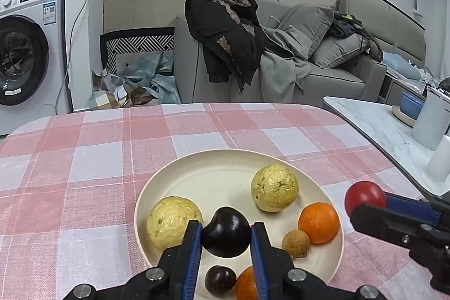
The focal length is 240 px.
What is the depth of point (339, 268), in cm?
20.6
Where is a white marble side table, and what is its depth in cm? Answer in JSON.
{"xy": [381, 132], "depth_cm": 72.8}
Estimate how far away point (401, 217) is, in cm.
10.9
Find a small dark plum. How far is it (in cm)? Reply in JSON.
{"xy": [220, 280], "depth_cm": 16.2}
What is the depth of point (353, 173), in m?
0.34
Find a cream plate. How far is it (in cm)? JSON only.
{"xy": [201, 175], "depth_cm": 27.8}
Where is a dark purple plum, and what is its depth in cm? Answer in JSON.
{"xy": [225, 237], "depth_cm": 11.3}
